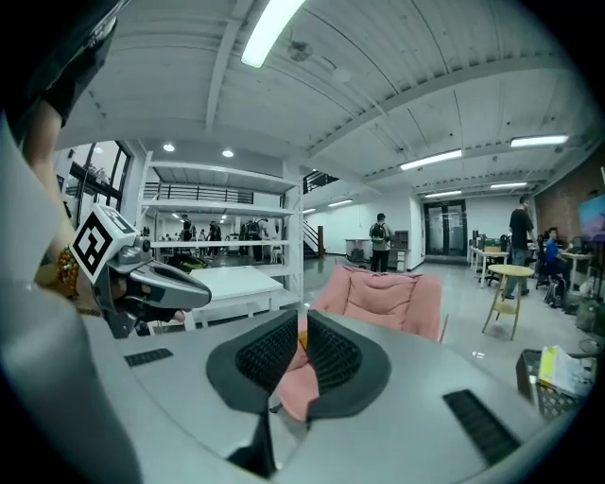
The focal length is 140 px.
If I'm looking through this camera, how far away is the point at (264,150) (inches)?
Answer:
91.8 inches
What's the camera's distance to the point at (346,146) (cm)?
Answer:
258.2 centimetres
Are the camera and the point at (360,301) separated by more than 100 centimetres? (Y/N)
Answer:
N
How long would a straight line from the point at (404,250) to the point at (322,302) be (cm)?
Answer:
437.7 centimetres
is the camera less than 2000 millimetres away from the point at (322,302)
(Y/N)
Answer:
Y
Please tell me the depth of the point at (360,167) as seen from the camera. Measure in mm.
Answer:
3456 millimetres
